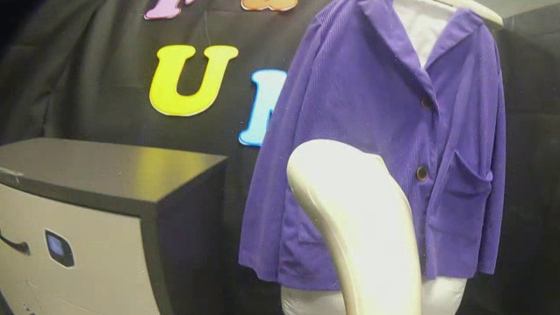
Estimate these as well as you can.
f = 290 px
lens-to-purple corduroy jacket near (384, 130) distance: 15.4 inches.
the spot at pixel (238, 90) depth: 37.3 inches.
the spot at pixel (537, 78) camera distance: 25.1 inches.
